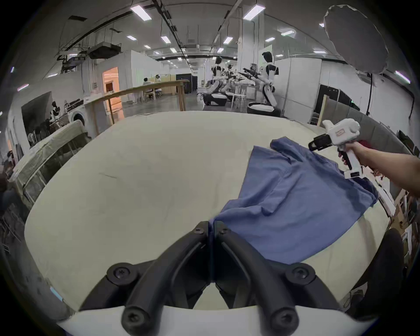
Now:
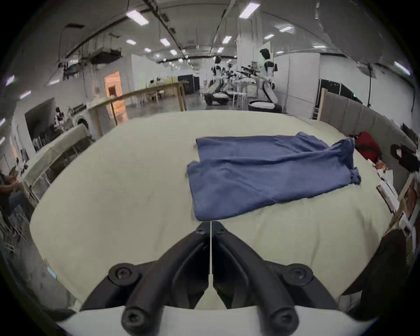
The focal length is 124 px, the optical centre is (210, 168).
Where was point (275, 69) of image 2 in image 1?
[277, 73]
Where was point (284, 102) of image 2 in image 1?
[283, 105]
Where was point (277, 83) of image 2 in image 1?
[276, 87]
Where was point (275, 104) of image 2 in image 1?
[274, 107]
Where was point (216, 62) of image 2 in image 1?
[216, 62]
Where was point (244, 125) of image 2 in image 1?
[250, 129]
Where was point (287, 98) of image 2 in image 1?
[286, 101]
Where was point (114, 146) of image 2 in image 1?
[112, 146]
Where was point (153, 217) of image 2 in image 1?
[167, 234]
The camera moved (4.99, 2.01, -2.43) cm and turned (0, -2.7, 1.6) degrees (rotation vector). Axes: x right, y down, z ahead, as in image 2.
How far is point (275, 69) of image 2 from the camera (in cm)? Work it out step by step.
Same point in image 1: (277, 73)
Lens distortion: too large to triangulate
Depth by eye ≈ 170.3 cm
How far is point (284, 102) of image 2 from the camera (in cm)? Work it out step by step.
Same point in image 1: (283, 105)
Lens distortion: too large to triangulate
Depth by eye ≈ 273.1 cm
